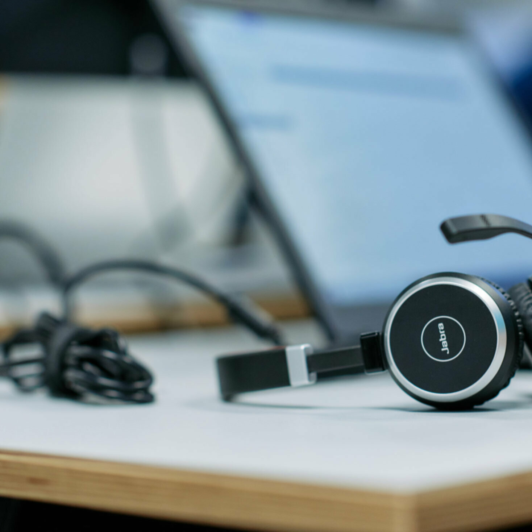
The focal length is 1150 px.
how far is it the laptop screen at column 379, row 148 to the headset at column 461, row 336
Answer in centimeters. Roughly is fine.
=> 36 centimeters
How wide is the black ear cup at column 452, row 340 where the fingers would close on it, in centimeters? Roughly is fine.
=> 6 centimeters
